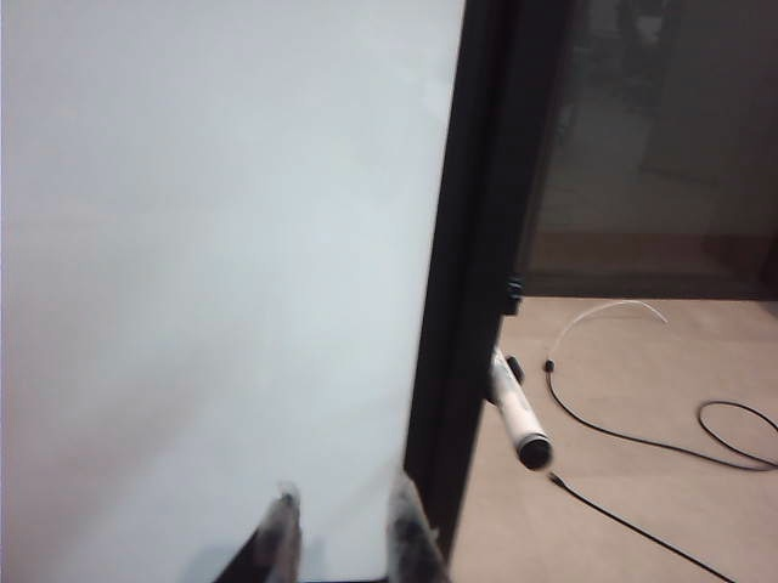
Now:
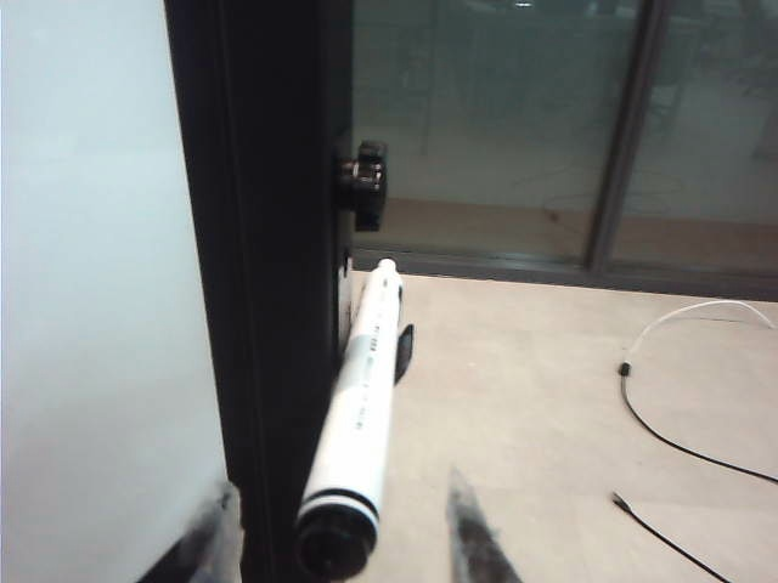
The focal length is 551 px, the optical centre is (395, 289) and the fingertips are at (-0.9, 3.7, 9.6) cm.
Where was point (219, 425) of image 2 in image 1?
[405, 425]
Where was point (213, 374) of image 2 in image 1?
[411, 393]
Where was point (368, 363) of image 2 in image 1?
[509, 378]
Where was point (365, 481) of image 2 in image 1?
[543, 429]
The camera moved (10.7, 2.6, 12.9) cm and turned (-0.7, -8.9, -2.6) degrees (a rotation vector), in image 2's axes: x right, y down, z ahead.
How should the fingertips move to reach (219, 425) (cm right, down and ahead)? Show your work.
In image 1: (405, 425)
Lens distortion: small
Corrected for the turn = (405, 425) rotated by (0.7, 8.9, 2.6) degrees = (485, 422)
Shift in x = 485 − 219 = 266 px
Pixels from centre = 485 − 395 = 90 px
Depth = (focal length × move right − pixels from centre × move ahead) / shift = (551 × 10.7 − 90 × 12.9) / 266 = (5895.7 − 1161) / 266 = 4734.7 / 266 = 17.8 cm
Right of the camera = (x − centre x) × depth / focal length = (219 − 395) × 17.8 / 551 = -5.7 cm
Down from the camera = (y − centre y) × depth / focal length = (425 − 289) × 17.8 / 551 = 4.4 cm
Offset = (right, down, depth) − fingertips = (-5.7, 4.4, 17.8) − (-0.9, 3.7, 9.6) = (-4.8, 0.7, 8.2) cm
Would closing now pinch that exact spot? no
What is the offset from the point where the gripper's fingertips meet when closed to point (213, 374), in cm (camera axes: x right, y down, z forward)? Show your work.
In image 1: (411, 393)
Lens distortion: small
Corrected for the turn = (411, 393) rotated by (0.7, 8.9, 2.6) degrees = (493, 390)
Shift in x = 493 − 213 = 280 px
Pixels from centre = 493 − 395 = 98 px
Depth = (focal length × move right − pixels from centre × move ahead) / shift = (551 × 10.7 − 98 × 12.9) / 280 = (5895.7 − 1264.2) / 280 = 4631.5 / 280 = 16.5 cm
Right of the camera = (x − centre x) × depth / focal length = (213 − 395) × 16.5 / 551 = -5.5 cm
Down from the camera = (y − centre y) × depth / focal length = (374 − 289) × 16.5 / 551 = 2.5 cm
Offset = (right, down, depth) − fingertips = (-5.5, 2.5, 16.5) − (-0.9, 3.7, 9.6) = (-4.6, -1.2, 6.9) cm
Would closing now pinch that exact spot? no
